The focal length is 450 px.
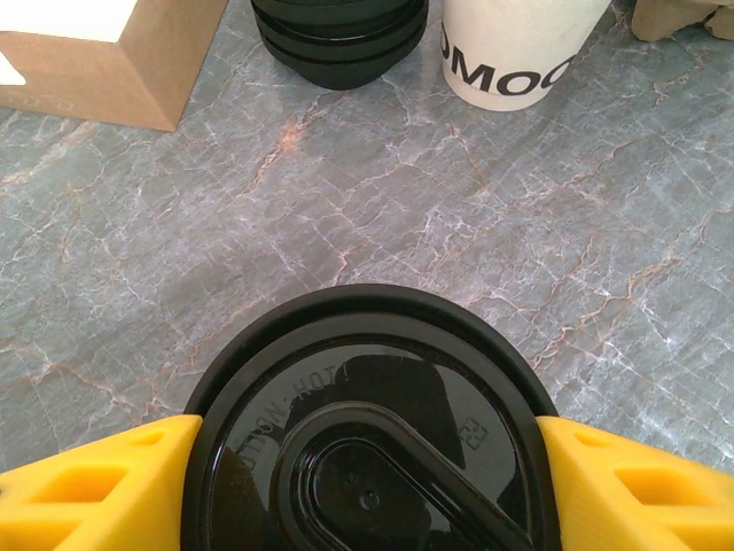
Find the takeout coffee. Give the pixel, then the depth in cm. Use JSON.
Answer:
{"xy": [369, 459], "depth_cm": 8.5}

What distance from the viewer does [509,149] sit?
0.681 feet

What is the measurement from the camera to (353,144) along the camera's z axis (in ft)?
0.700

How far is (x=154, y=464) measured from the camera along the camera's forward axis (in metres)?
0.073

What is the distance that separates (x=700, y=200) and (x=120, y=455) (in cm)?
23.2

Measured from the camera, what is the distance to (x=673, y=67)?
216 mm

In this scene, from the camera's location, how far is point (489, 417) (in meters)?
0.088

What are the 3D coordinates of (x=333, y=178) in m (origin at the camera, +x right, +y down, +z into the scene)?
(-0.013, -0.045, 0.208)

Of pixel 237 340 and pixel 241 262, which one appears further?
pixel 241 262

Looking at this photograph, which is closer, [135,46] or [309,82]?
[135,46]

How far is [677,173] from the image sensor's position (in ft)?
0.653

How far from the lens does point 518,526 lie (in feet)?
0.267

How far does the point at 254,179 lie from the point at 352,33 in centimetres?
7.9

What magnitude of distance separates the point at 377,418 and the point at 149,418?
13.3 centimetres

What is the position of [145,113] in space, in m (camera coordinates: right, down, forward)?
(-0.105, -0.079, 0.217)

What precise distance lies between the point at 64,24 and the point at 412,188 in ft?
0.528

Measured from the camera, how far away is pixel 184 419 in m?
0.089

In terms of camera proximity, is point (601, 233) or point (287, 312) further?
point (601, 233)
